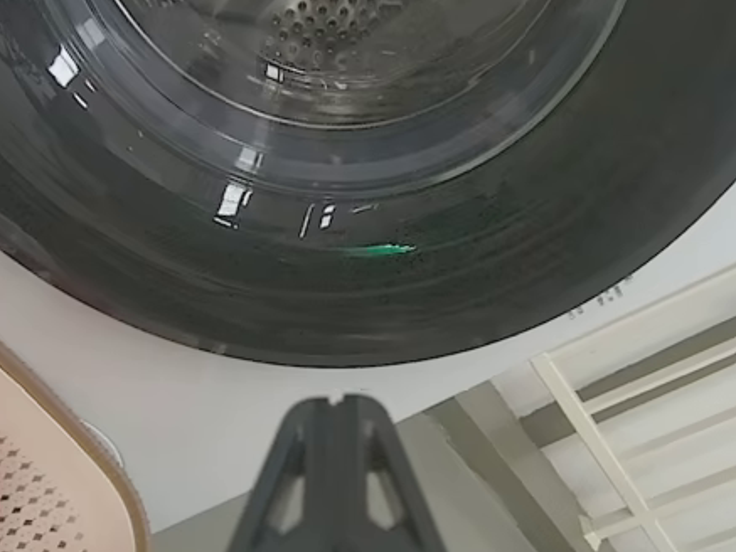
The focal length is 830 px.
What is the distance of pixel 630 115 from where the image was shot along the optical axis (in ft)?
1.39

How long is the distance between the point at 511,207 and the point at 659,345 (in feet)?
4.87

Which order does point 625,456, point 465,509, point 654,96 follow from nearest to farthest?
point 654,96, point 465,509, point 625,456

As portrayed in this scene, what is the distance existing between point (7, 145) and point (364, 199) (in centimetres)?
19.1

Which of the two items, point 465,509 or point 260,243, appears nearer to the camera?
point 260,243

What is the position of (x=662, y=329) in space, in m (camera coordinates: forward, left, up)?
(1.777, -0.643, -0.119)

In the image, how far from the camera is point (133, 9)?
0.45m

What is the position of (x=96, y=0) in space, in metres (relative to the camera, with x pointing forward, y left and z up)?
(0.445, 0.143, 0.145)

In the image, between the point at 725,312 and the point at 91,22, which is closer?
the point at 91,22

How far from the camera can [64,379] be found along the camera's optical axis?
0.55 metres

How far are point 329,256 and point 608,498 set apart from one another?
1.77 m

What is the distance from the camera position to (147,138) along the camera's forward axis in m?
0.46

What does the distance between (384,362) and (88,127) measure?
0.21m

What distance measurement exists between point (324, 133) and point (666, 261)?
219 mm

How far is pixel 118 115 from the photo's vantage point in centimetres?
45.2

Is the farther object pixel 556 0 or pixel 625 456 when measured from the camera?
pixel 625 456

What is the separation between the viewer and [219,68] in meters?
0.47

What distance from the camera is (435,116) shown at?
1.521 ft

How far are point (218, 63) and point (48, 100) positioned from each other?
0.09 m

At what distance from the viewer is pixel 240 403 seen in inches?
22.13

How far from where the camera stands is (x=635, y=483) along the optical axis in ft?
6.20

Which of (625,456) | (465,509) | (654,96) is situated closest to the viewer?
(654,96)

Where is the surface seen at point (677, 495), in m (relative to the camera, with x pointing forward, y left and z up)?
(1.945, -0.753, -0.534)
